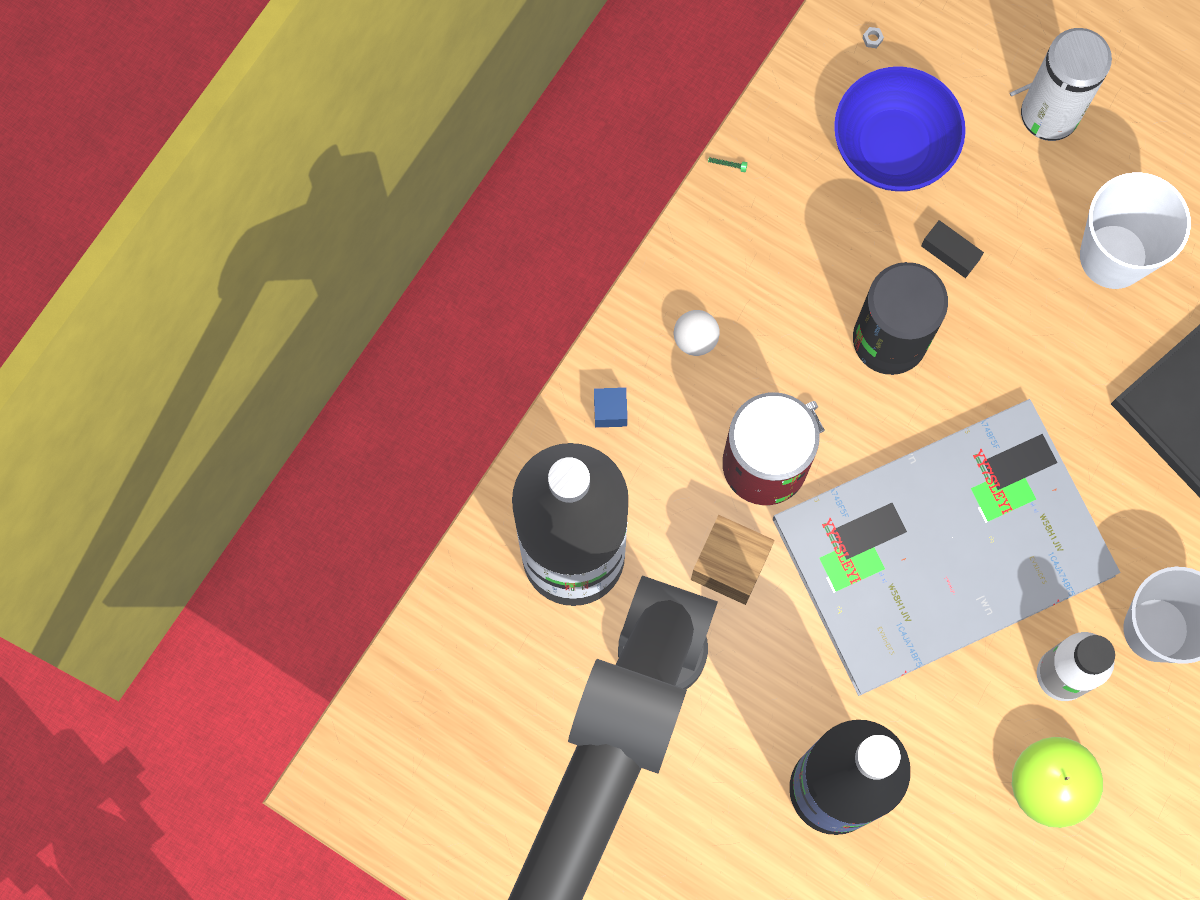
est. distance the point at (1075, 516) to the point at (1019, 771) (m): 0.23
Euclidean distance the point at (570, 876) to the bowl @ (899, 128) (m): 0.84
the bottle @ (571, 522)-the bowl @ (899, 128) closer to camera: bottle
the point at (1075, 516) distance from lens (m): 1.89
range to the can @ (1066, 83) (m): 1.86
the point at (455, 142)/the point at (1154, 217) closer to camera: point at (1154, 217)
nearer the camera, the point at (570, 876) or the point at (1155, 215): point at (570, 876)
